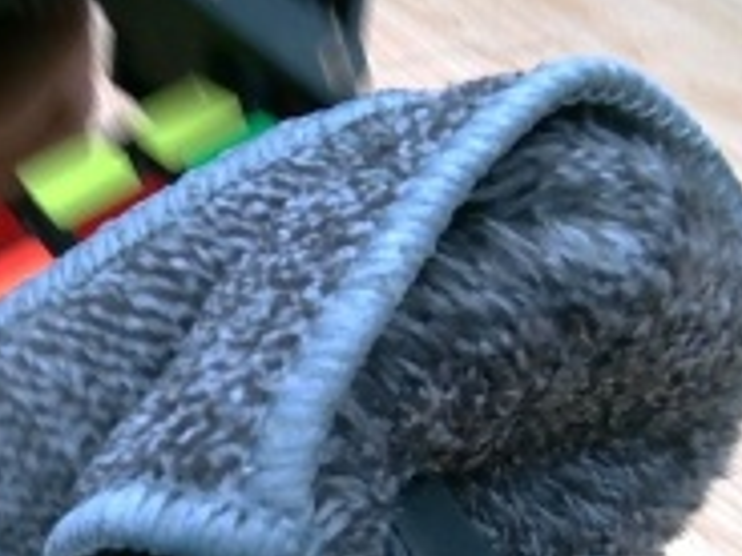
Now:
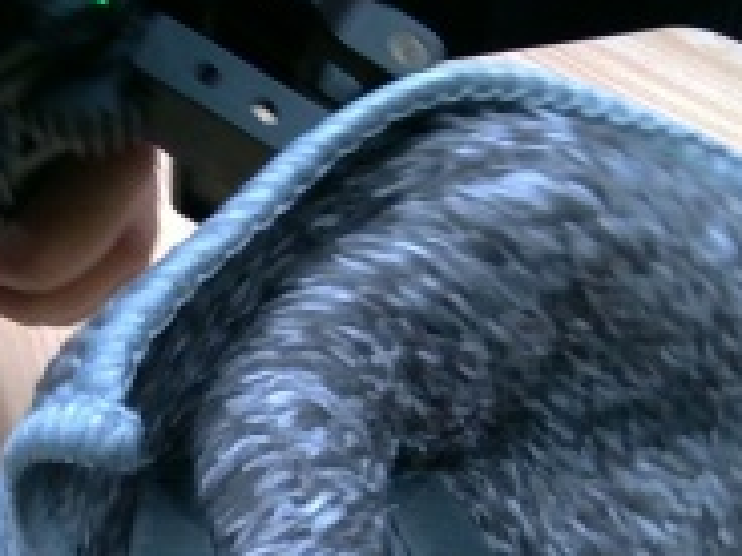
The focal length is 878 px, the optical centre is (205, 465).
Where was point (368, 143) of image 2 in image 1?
moved
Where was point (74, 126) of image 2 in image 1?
out of view
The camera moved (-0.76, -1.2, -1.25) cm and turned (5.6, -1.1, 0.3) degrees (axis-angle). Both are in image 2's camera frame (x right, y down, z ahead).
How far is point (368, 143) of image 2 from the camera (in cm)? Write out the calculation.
In image 1: it moved, so can't triangulate
Depth by eye ≈ 9.6 cm
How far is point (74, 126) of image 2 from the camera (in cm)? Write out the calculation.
In image 1: out of view, so can't triangulate
Depth by eye ≈ 13.2 cm
